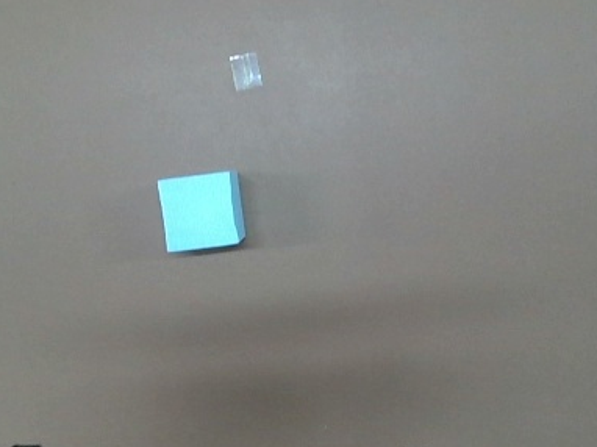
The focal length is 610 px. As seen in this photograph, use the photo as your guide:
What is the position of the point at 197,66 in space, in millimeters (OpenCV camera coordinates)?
(-90, -139, 534)

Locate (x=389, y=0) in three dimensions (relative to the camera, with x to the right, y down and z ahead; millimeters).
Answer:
(78, -192, 530)

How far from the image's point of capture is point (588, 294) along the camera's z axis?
1.806 feet

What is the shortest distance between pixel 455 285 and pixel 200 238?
0.758 ft

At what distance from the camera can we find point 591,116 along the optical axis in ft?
1.77

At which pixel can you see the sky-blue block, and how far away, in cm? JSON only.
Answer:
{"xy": [199, 210], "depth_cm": 49.5}

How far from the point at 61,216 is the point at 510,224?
40.4 cm

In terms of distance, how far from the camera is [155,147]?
1.772ft

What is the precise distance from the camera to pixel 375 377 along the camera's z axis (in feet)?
1.82

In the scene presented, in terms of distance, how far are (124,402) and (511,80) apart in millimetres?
455

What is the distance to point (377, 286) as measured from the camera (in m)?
0.55

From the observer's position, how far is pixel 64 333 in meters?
0.55

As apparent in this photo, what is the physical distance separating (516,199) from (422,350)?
0.519ft

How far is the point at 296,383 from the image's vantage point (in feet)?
1.83

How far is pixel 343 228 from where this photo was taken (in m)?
0.55
